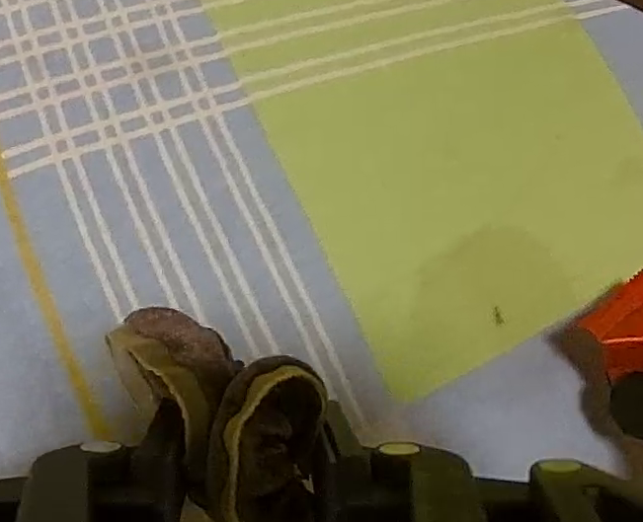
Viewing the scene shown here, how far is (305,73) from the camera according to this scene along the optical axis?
0.741 feet

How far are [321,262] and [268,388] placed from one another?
0.294ft

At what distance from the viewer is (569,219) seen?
242 mm

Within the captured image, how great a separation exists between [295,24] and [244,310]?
97 mm

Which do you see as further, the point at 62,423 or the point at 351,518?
the point at 62,423

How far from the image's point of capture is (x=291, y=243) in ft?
0.68

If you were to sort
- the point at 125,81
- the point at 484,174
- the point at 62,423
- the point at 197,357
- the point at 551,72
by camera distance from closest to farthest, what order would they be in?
the point at 197,357 < the point at 62,423 < the point at 125,81 < the point at 484,174 < the point at 551,72

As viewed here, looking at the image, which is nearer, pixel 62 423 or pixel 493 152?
pixel 62 423

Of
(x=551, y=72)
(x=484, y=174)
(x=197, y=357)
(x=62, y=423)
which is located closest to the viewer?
(x=197, y=357)

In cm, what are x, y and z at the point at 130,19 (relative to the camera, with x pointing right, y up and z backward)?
(-5.8, 7.4, -21.2)

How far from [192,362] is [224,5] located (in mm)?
134

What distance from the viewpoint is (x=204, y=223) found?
0.20 meters

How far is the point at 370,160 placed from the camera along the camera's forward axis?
0.22m

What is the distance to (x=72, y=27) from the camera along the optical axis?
205mm

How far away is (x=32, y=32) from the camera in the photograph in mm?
200

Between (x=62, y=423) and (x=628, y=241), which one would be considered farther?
(x=628, y=241)

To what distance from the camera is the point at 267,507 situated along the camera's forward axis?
0.13 m

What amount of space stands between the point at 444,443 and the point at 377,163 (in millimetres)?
86

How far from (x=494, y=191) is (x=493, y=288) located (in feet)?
0.11

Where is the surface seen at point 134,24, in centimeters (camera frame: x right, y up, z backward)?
(-5.6, 7.3, -21.2)

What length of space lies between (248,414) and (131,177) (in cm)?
10.1

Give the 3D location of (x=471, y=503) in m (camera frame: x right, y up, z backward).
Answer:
(0.019, -0.030, -0.088)

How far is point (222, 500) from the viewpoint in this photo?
0.12 metres
